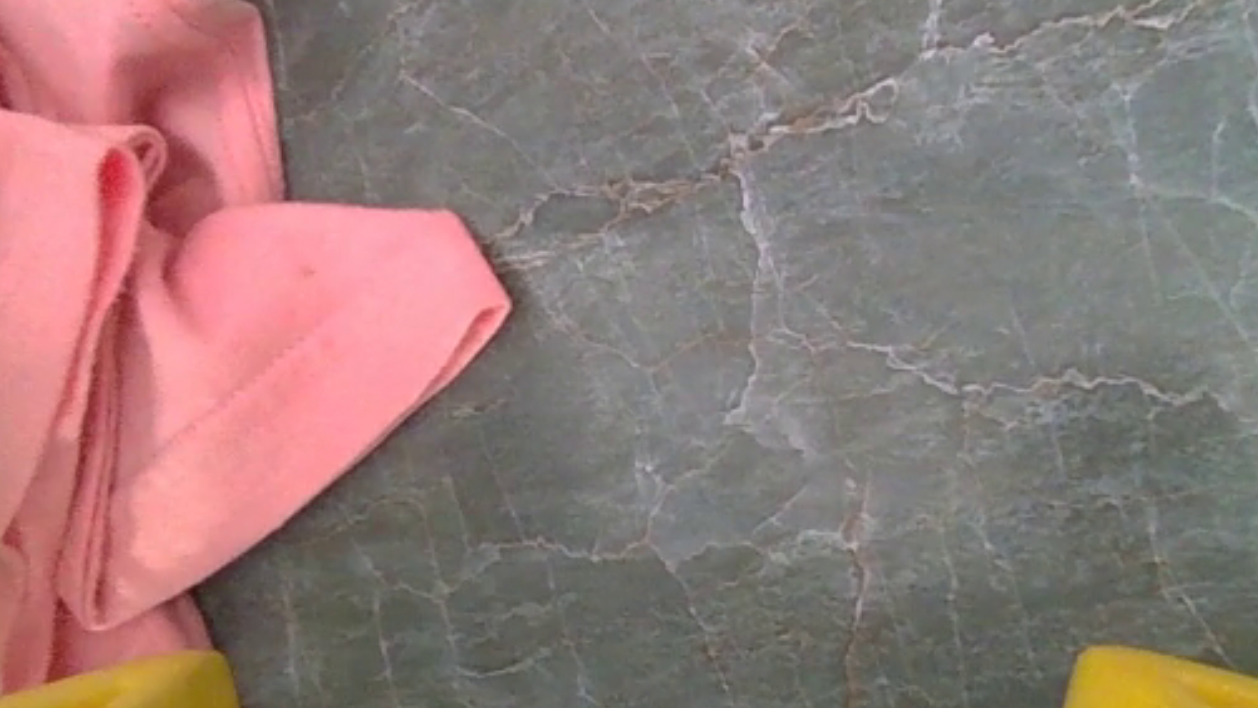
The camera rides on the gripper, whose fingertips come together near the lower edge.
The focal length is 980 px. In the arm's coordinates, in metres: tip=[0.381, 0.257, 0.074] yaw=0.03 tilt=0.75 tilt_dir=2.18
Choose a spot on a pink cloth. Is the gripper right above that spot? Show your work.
Pink cloth: pixel (124, 352)
Where the gripper would land: (816, 623)
Offset right in the image ≈ -0.114 m
Offset up in the image ≈ 0.042 m
Image right, in the arm's axes = (cos(yaw), sin(yaw)) = (cos(0.03), sin(0.03)) = (1.000, 0.030)
Image up, in the arm's axes = (-sin(yaw), cos(yaw)) = (-0.030, 1.000)
Move = offset right × image right + offset up × image up = -0.114 × (1.000, 0.030) + 0.042 × (-0.030, 1.000) = (-0.115, 0.039) m
New position = tip + move = (0.381, 0.257) + (-0.115, 0.039) = (0.266, 0.296) m
Distance to move = √((-0.115)² + 0.039²) = 0.121 m
Lined up (within 0.02 m)? 0.121 ≥ 0.02, so no
